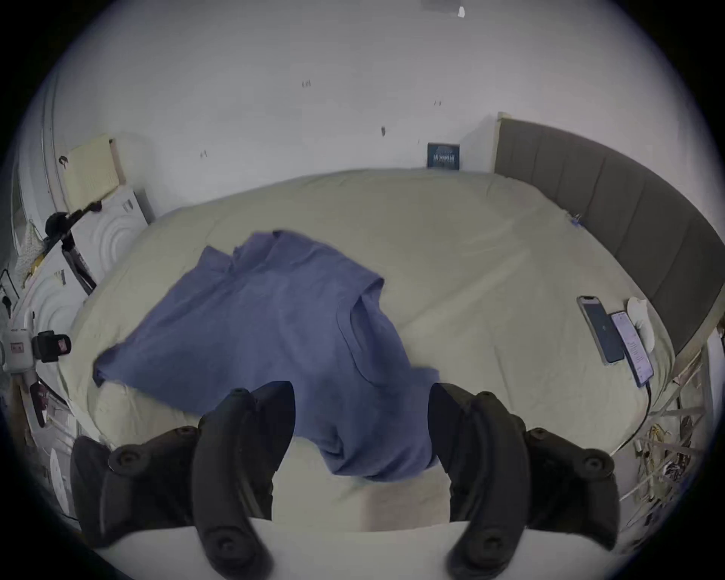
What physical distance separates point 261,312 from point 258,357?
0.07 metres

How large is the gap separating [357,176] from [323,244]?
0.55 m

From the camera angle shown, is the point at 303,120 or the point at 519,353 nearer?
the point at 519,353

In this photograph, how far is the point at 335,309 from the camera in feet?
0.97

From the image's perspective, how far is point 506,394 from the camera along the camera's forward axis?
19.2 cm

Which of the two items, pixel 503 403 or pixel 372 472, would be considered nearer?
pixel 372 472

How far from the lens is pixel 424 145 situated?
878mm

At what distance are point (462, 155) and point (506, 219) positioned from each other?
2.341 feet

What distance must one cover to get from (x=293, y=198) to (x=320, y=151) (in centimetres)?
43.4

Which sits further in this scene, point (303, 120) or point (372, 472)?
point (303, 120)

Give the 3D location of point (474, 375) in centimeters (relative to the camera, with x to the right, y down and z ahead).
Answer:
(13.0, 9.8, 21.5)

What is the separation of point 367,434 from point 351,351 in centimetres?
10.2

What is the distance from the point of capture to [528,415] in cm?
16.8

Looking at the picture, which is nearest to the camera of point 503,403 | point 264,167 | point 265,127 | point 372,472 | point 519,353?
point 372,472

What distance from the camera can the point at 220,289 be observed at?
0.34 metres

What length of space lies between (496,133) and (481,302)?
105.5 centimetres

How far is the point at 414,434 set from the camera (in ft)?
0.47

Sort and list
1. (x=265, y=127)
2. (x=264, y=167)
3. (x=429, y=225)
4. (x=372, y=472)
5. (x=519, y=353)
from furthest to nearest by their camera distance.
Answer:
(x=264, y=167) → (x=265, y=127) → (x=429, y=225) → (x=519, y=353) → (x=372, y=472)

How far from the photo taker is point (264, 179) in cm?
95.7

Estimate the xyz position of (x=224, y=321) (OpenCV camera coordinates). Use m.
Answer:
(-0.214, 0.048, 0.285)

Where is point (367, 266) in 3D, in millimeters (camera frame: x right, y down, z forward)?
(9, -40, 355)

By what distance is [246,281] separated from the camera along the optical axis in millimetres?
345

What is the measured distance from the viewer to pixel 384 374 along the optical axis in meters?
0.21
